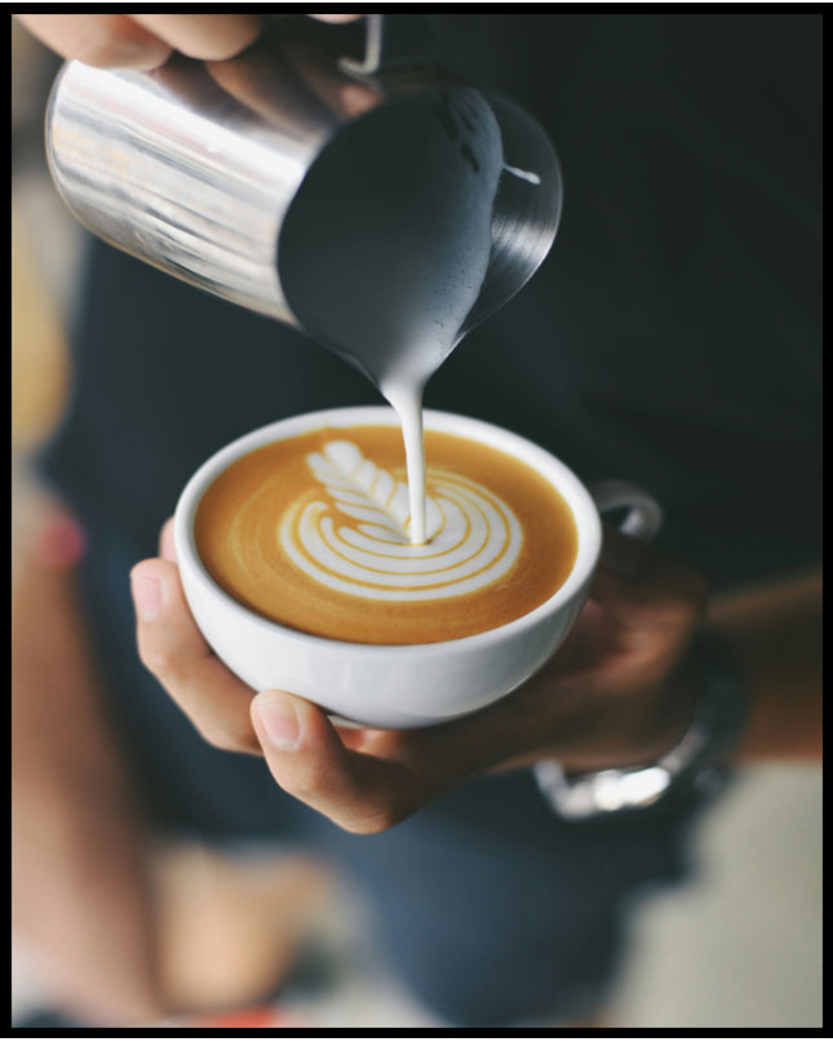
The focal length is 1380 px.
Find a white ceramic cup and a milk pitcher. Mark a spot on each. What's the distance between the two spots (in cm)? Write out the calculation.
White ceramic cup: pixel (399, 665), depth ≈ 33.4 cm
Milk pitcher: pixel (295, 162), depth ≈ 28.8 cm
Difference across the image ≈ 11.2 cm
Depth difference = 33.4 - 28.8 = 4.6 cm
Straight-line distance = √(difference across the image² + depth difference²) = √(11.2² + 4.6²) = 12.1 cm
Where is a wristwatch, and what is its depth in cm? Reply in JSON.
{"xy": [672, 766], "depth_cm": 46.7}
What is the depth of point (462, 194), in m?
0.339
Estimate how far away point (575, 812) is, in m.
0.486
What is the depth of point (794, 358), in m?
0.477
